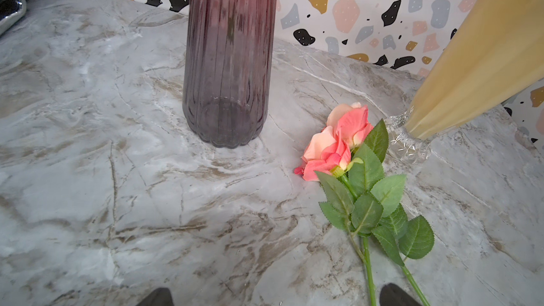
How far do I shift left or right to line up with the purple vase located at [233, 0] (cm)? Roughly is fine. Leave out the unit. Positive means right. -3
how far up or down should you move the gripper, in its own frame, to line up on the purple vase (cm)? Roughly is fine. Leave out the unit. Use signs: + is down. -12
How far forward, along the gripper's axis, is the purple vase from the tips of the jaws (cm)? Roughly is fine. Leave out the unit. 14
